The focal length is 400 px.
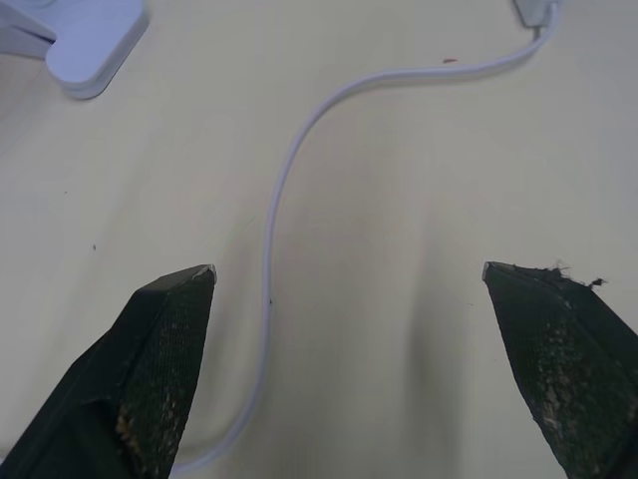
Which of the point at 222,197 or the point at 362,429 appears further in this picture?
the point at 222,197

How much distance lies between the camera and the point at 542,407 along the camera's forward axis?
0.077m

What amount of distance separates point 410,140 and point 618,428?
0.149m

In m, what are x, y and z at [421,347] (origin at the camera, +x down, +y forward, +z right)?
(0.040, 0.148, 0.038)

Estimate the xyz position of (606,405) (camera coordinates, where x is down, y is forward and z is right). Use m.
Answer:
(0.026, 0.062, 0.046)

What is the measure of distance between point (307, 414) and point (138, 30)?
234 mm

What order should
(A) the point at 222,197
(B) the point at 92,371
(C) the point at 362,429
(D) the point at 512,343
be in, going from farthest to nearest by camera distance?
(A) the point at 222,197 > (C) the point at 362,429 > (D) the point at 512,343 > (B) the point at 92,371

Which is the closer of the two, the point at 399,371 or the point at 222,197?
the point at 399,371

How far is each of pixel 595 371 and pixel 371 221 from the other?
0.116m

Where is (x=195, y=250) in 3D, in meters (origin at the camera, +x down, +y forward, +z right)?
(0.004, 0.173, -0.054)

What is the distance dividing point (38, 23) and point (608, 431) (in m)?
0.306

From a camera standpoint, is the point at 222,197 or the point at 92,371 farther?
the point at 222,197

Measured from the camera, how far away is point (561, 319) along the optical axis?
0.072 meters

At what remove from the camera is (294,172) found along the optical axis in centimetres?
18.5

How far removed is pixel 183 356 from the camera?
80mm

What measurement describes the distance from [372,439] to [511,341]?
6.9 cm

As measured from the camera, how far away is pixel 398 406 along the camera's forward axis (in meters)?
0.139

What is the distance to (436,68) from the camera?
0.202m

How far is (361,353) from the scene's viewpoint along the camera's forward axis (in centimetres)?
14.9

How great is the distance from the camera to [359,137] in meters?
0.190

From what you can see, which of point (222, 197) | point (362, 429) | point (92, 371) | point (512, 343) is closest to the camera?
point (92, 371)

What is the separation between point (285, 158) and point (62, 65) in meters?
0.145

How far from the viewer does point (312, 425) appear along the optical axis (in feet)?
0.451
